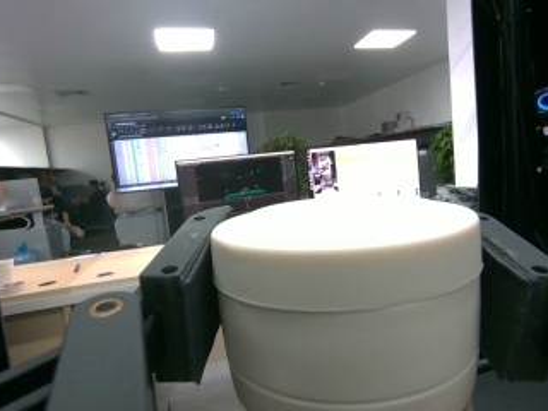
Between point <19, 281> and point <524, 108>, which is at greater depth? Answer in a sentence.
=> Given point <19, 281> and point <524, 108>, the farther one from the lens is point <19, 281>.
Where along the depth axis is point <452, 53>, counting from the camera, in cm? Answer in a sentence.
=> Measured from the camera, point <452, 53> is 218 cm away.
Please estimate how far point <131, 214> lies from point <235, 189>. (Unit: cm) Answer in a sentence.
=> The distance of point <131, 214> from point <235, 189> is about 315 cm.
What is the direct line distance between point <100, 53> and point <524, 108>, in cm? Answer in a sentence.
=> As the crow flies, point <100, 53> to point <524, 108> is 411 cm.
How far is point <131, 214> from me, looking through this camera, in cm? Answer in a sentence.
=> From where the picture was taken, point <131, 214> is about 450 cm away.
